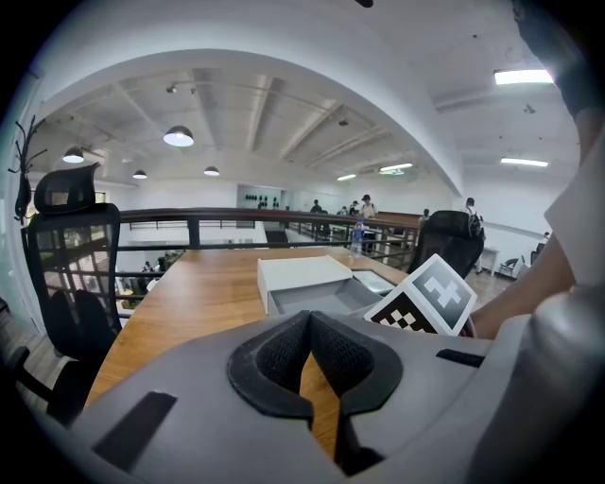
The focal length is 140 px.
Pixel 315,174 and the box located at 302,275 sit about 6.77 meters from each other.
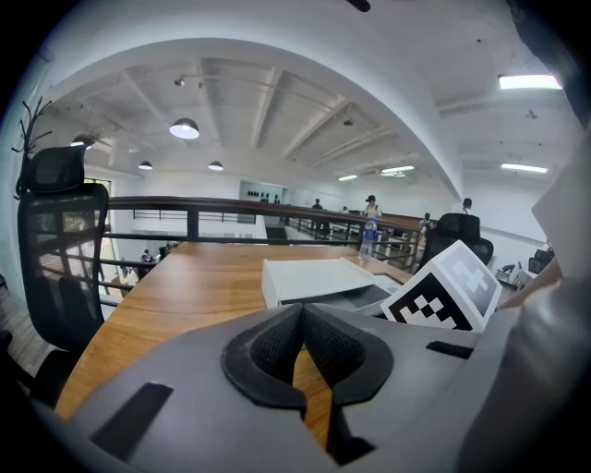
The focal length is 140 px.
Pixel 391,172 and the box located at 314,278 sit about 5.66 meters from each other.
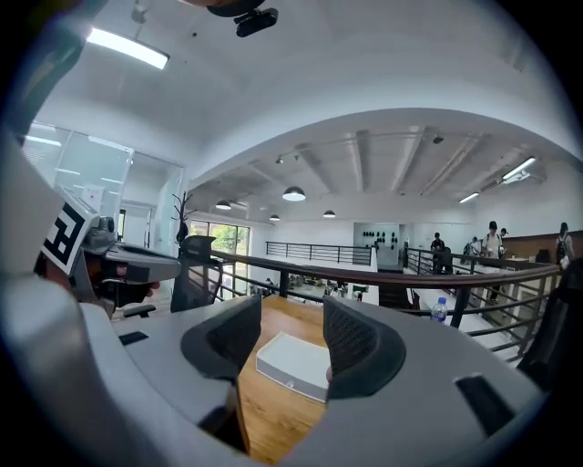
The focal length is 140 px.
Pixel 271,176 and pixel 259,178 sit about 0.55 meters from each other.
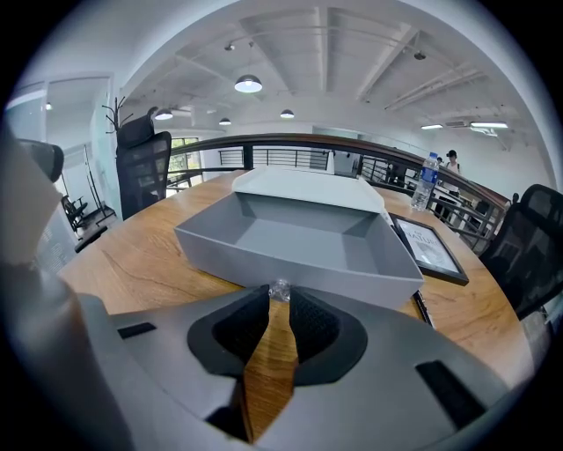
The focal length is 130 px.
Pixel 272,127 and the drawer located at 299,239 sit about 6.50 meters from each other.
